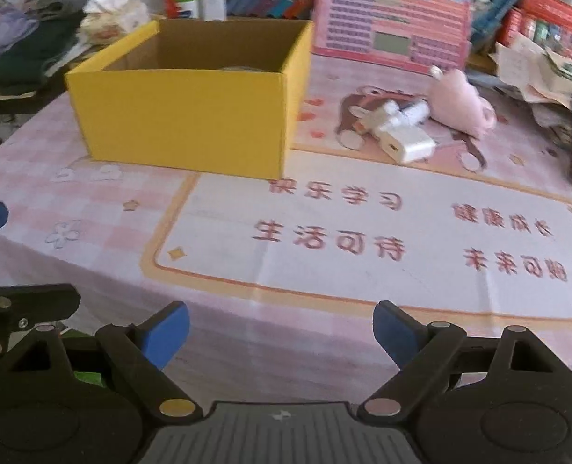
**What's the z-distance of the pink checked tablecloth at (71, 173) from the camera? Give it in centimeters.**
36.7 cm

**What is the depth value of the pink plush toy at (461, 103)? Give it in centimeters.**
42.4 cm

**From where the camera stands, is the surface at (39, 17) or the surface at (478, 161) closer?**
the surface at (478, 161)

**Depth to the surface at (417, 74), please. Give it in centimeters.**
61.2 cm

**Say the depth of the surface at (50, 180). Give it in centimeters.**
35.8 cm

